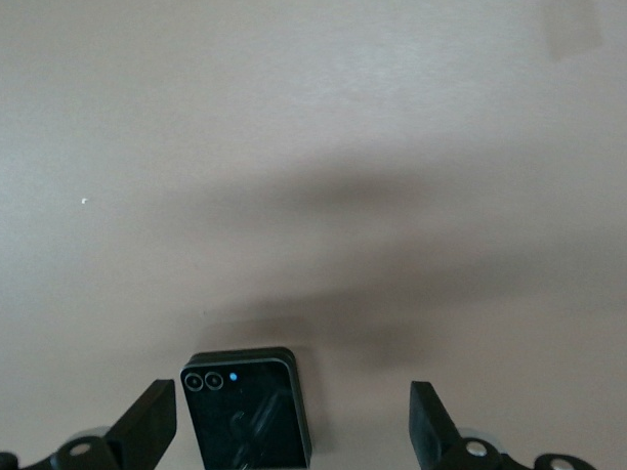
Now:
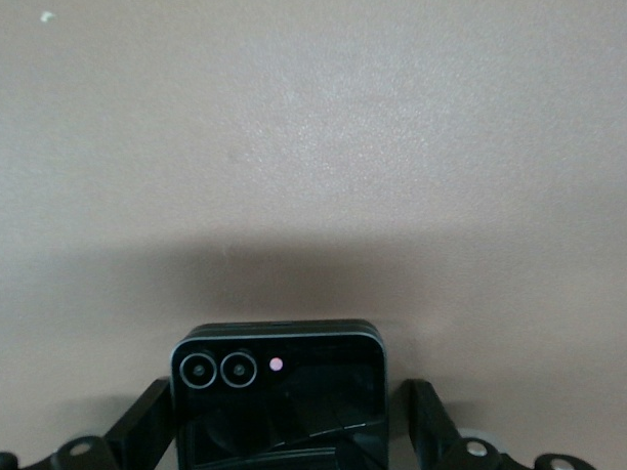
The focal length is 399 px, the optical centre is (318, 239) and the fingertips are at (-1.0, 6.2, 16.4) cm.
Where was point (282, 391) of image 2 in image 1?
[239, 390]
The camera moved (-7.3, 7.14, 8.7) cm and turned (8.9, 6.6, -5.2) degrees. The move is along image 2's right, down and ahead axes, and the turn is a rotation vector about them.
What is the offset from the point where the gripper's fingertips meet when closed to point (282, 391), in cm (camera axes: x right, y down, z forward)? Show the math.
In image 1: (239, 390)
Lens distortion: small
Corrected for the turn = (239, 390) rotated by (-8.9, -6.6, 5.2) degrees = (164, 461)
Parallax in x = 164 - 282 = -118 px
Pixels from centre = 164 - 318 = -154 px
Depth = (focal length * move right - pixels from centre * move ahead) / parallax = (399 * (-7.3) - (-154) * 8.7) / (-118) = (-2912.7 - (-1339.8)) / (-118) = -1572.9 / (-118) = 13.3 cm
Right of the camera = (x - centre x) * depth / focal length = (282 - 318) * 13.3 / 399 = -1.2 cm
Down from the camera = (y - centre y) * depth / focal length = (391 - 239) * 13.3 / 399 = 5.1 cm
From the fingertips = (right, down, depth) - fingertips = (-1.2, 5.1, 13.3) - (-1.0, 6.2, 16.4) = (-0.2, -1.1, -3.1) cm
Between the fingers? maybe
